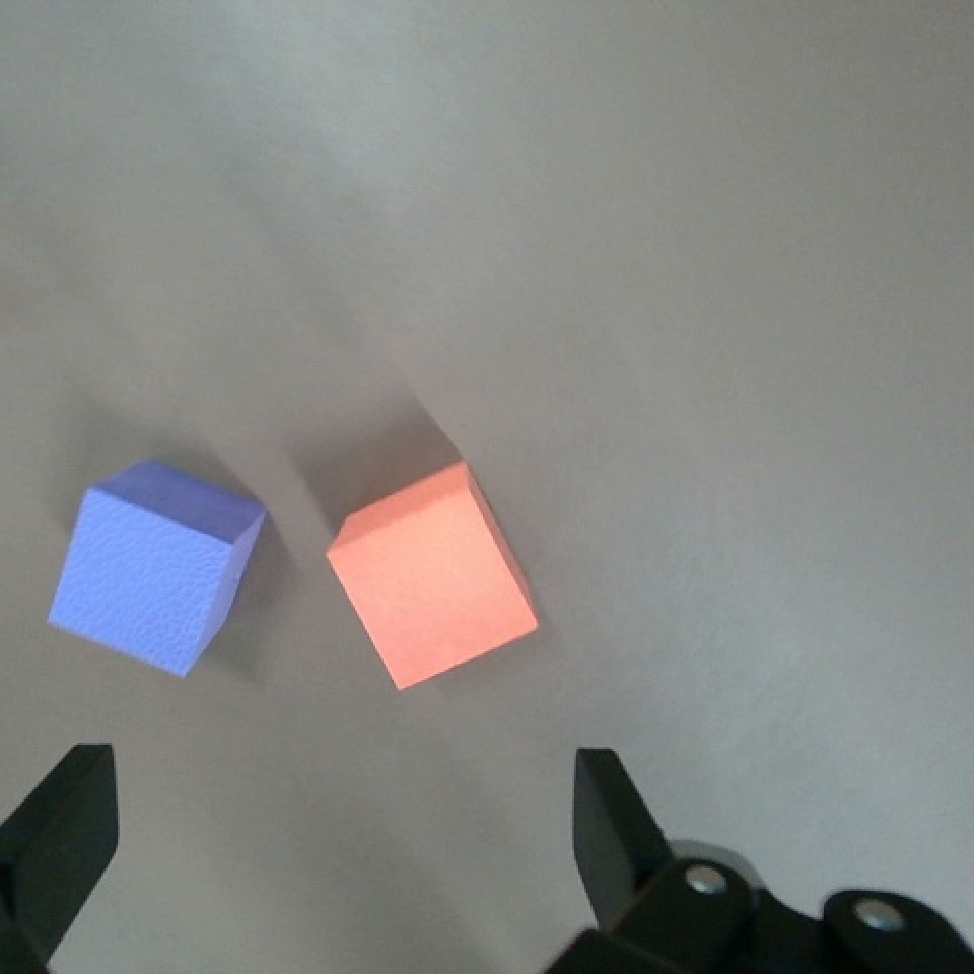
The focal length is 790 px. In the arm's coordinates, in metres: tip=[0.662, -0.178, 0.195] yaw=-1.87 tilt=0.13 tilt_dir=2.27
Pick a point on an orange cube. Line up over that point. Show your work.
Orange cube: at (435, 575)
Where the gripper would land: (392, 588)
Offset right in the picture ≈ 0.016 m
Offset up in the picture ≈ 0.005 m
Picture right, in the arm's axes = (cos(yaw), sin(yaw)) = (cos(-1.87), sin(-1.87)) = (-0.295, -0.956)
Picture up, in the arm's axes = (-sin(yaw), cos(yaw)) = (0.956, -0.295)
Move = offset right · picture right + offset up · picture up = 0.016 · (-0.295, -0.956) + 0.005 · (0.956, -0.295) = (0.000, -0.017) m
Goal = tip + move = (0.662, -0.178) + (0.000, -0.017) = (0.662, -0.195) m
Distance to move = √(0.000² + (-0.017)²) = 0.017 m
Lined up to begin with (within 0.02 m)? 0.017 < 0.02, so yes
